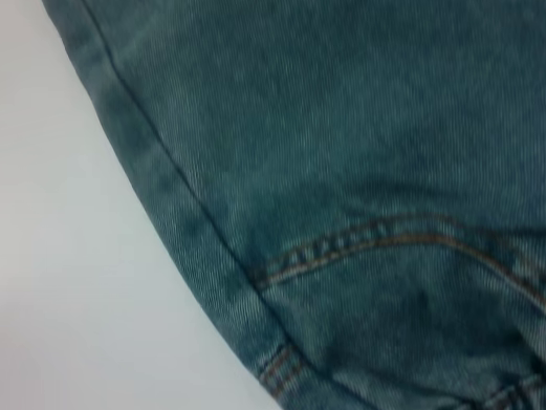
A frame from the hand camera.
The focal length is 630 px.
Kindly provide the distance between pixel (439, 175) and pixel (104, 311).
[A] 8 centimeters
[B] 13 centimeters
B
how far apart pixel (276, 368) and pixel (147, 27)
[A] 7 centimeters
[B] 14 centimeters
B
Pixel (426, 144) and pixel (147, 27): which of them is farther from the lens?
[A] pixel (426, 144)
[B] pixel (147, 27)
B
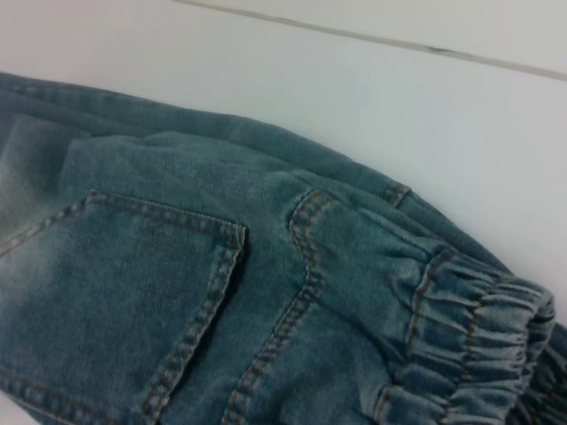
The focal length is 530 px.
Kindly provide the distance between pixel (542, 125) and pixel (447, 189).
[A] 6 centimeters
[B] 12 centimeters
A
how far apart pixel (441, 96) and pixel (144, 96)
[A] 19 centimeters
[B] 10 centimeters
A
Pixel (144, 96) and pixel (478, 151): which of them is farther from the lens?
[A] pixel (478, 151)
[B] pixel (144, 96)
B
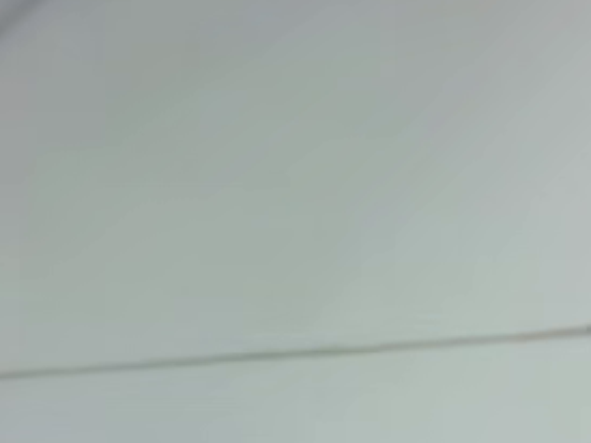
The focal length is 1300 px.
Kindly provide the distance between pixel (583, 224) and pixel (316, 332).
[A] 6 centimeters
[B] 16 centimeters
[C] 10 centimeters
C
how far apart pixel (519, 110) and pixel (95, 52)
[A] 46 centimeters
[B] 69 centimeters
A
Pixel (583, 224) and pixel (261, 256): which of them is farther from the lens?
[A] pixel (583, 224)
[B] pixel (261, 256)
B
